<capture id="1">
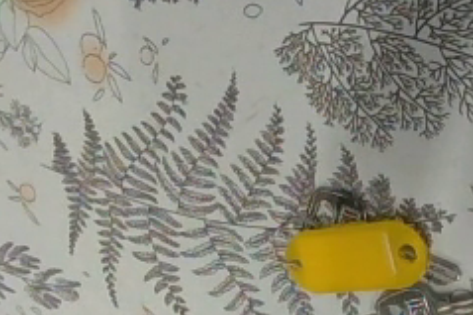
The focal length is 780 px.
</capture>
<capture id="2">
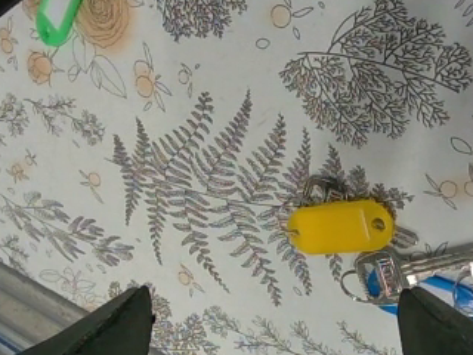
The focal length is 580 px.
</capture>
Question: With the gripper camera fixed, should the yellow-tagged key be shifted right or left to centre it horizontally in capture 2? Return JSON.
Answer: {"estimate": "left"}

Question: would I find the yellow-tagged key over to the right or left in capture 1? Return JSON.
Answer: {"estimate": "right"}

